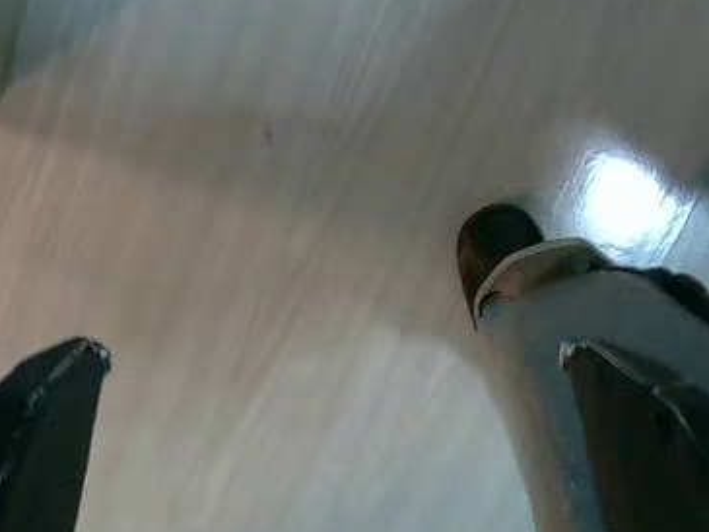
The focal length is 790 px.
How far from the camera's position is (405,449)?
63.4cm

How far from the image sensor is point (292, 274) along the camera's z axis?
0.609 meters

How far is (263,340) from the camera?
621 millimetres

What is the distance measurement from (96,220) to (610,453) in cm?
55.6

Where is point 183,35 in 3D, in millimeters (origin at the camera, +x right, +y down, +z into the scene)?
(-127, -171, 571)

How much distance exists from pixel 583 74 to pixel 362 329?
9.72 inches

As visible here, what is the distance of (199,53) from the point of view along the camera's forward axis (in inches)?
22.60

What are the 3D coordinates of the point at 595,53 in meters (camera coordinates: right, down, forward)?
(0.170, -0.152, 0.572)

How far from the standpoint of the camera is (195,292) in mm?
614

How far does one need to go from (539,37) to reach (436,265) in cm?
18.0

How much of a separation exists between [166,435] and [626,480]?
585 millimetres

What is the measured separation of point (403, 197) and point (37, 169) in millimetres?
285

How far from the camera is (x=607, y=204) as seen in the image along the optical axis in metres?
0.596

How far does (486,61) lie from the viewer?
0.573 m

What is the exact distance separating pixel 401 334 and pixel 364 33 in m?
0.228

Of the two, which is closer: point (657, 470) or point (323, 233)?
point (657, 470)

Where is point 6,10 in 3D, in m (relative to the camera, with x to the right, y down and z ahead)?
(-0.255, -0.188, 0.551)

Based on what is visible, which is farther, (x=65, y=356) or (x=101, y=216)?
(x=101, y=216)

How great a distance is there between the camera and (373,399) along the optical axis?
62.6cm

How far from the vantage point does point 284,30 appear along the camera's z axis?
1.872ft
